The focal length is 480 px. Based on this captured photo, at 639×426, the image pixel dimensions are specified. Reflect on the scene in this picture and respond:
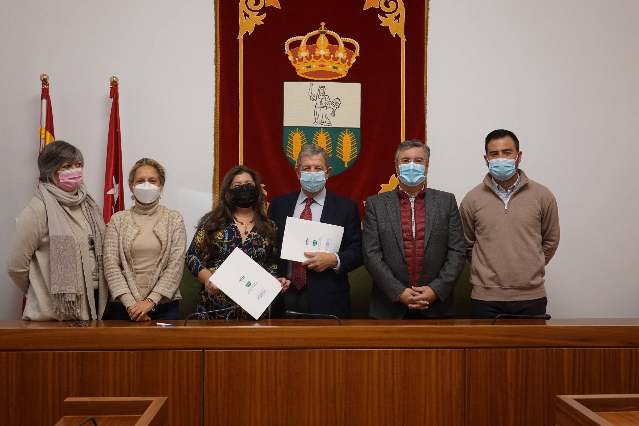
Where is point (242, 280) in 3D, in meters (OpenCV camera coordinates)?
(-0.34, 0.30, 2.13)

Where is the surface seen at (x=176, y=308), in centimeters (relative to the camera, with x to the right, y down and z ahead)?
(-77, 51, 255)

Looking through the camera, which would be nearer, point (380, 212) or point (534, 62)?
point (380, 212)

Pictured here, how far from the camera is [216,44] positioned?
142 inches

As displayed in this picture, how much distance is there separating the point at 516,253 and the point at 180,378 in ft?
5.63

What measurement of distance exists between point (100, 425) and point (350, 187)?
2558mm

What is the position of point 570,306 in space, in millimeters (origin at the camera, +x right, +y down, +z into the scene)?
(1973, 732, 3748)

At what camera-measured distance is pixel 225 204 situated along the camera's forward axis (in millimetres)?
2527

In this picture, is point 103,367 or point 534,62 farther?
point 534,62

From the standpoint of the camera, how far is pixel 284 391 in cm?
188

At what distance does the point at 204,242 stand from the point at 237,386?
2.73 feet

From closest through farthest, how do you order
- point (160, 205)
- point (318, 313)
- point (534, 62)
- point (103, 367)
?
point (103, 367), point (318, 313), point (160, 205), point (534, 62)

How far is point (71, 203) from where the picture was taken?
8.18ft

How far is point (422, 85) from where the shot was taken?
12.0 ft

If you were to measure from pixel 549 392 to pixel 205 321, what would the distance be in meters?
1.47

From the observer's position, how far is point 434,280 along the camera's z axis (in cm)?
243

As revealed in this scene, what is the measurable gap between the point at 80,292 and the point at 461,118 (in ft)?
9.43

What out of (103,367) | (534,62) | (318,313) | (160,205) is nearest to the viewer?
(103,367)

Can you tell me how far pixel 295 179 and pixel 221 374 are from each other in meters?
1.94

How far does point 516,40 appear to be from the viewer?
3.73 meters

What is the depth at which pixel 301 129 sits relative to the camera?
362 cm

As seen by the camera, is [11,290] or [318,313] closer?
[318,313]

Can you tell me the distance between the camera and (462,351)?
194 cm
